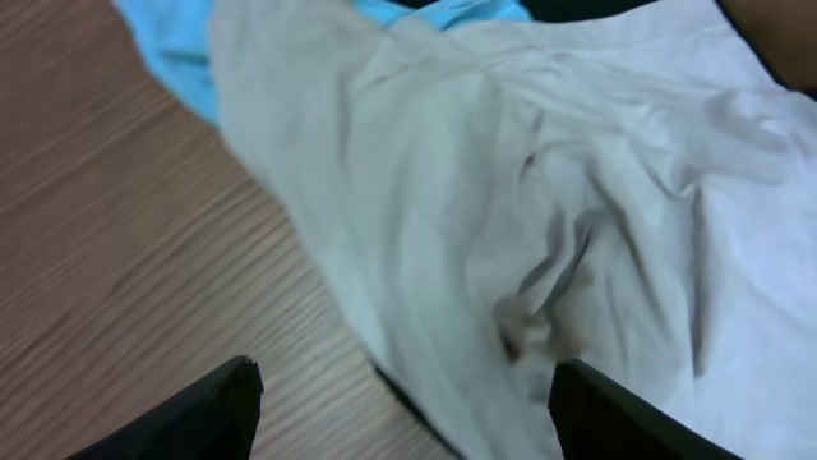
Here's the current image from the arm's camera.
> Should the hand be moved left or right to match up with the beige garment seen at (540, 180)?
From what I can see, right.
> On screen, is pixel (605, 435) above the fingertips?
No.
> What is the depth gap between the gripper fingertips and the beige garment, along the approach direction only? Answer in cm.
The beige garment is 12.8 cm ahead.
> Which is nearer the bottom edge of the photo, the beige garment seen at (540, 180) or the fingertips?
The fingertips are nearer the bottom of the photo than the beige garment seen at (540, 180).
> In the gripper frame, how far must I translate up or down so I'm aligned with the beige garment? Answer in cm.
Offset is 0.6 cm up.
